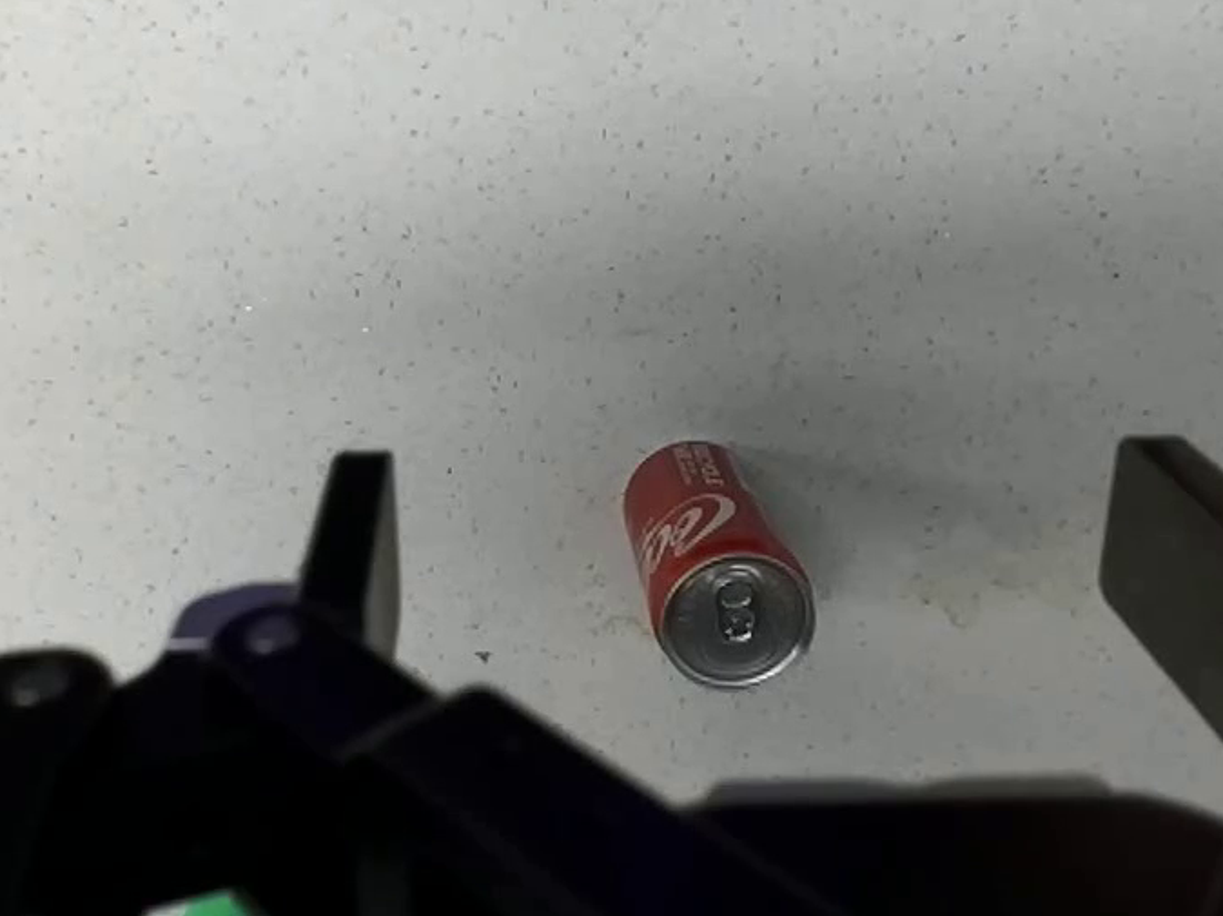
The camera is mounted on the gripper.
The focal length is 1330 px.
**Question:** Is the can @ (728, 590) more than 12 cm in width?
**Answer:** no

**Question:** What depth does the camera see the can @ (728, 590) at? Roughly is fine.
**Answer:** about 45 cm

